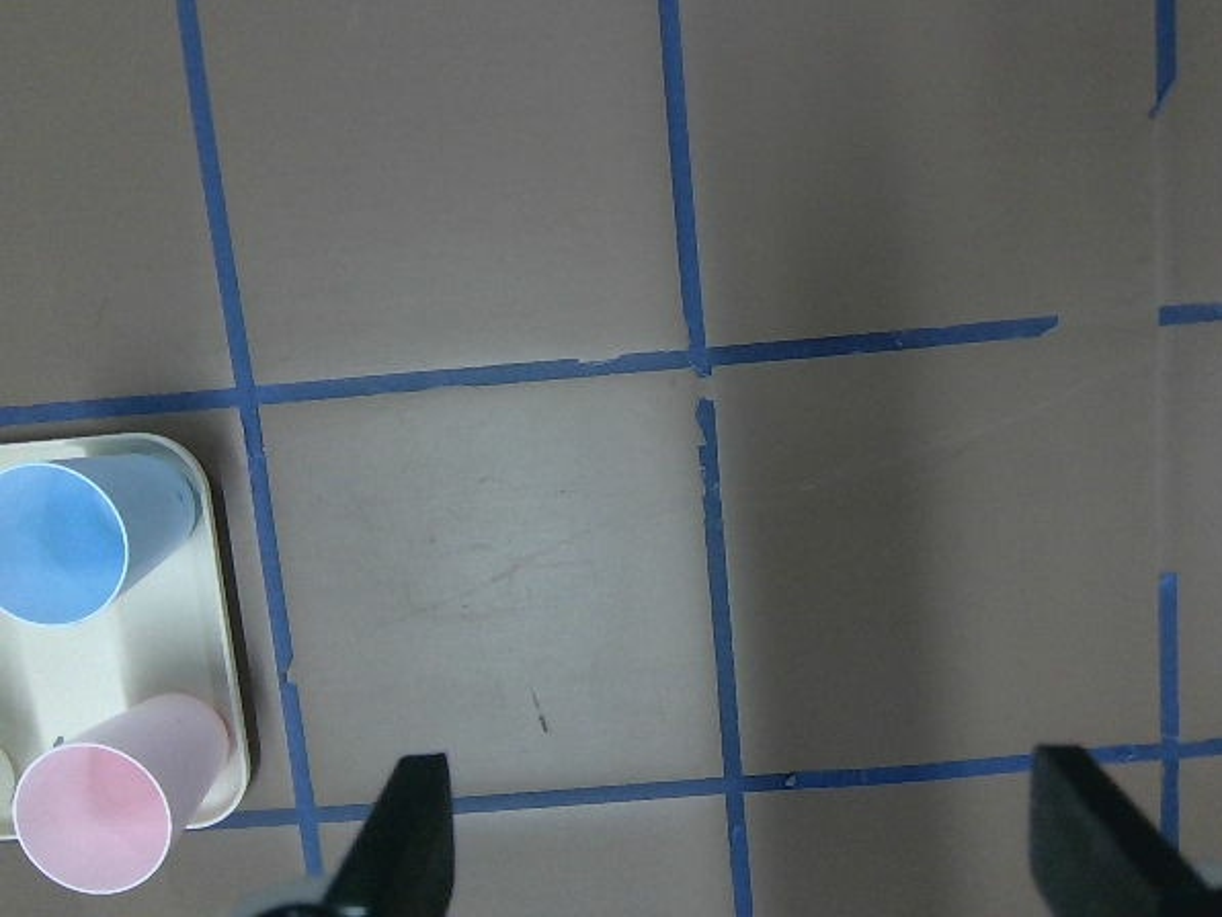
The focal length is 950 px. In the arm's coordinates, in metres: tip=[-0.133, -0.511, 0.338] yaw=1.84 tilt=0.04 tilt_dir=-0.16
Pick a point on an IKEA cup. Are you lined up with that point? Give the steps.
IKEA cup: pixel (89, 526)
Going straight down, the gripper lands at: (697, 442)
Gap right in the picture ≈ -0.302 m
Gap up in the picture ≈ -0.035 m
Picture right, in the arm's axes = (cos(yaw), sin(yaw)) = (cos(1.84), sin(1.84)) = (-0.266, 0.964)
Picture up, in the arm's axes = (-sin(yaw), cos(yaw)) = (-0.964, -0.266)
Move = gap right · picture right + gap up · picture up = -0.302 · (-0.266, 0.964) + (-0.035) · (-0.964, -0.266) = (0.114, -0.282) m
New position = tip + move = (-0.133, -0.511) + (0.114, -0.282) = (-0.019, -0.793) m
Distance to move = √(0.114² + (-0.282)²) = 0.304 m
Lined up (within 0.02 m)? 0.304 ≥ 0.02, so no
